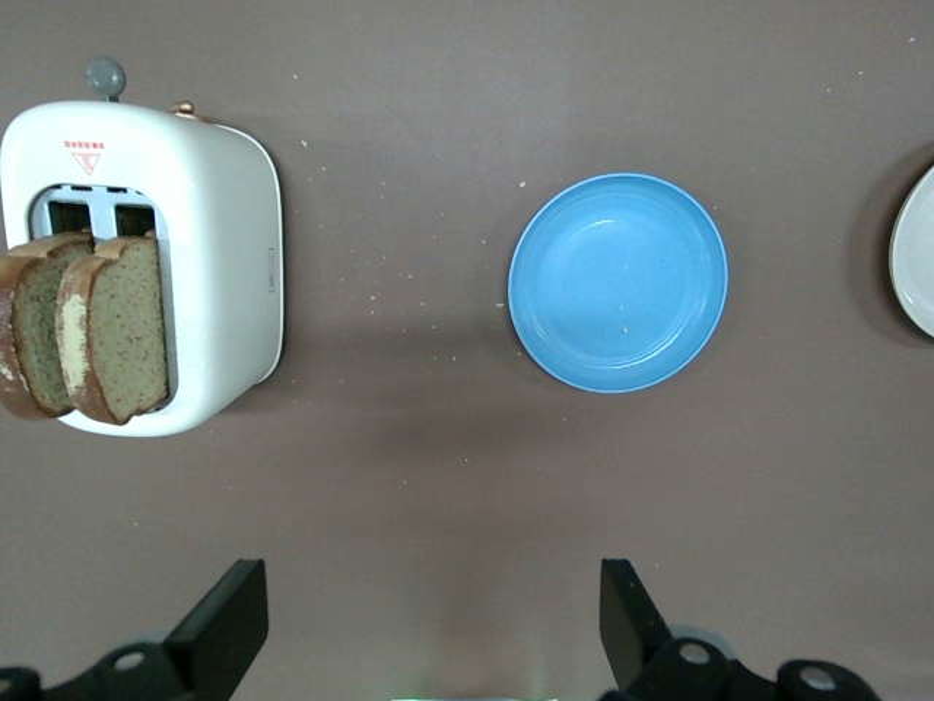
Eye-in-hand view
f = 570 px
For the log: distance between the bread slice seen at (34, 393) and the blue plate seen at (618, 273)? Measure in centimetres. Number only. 44.4
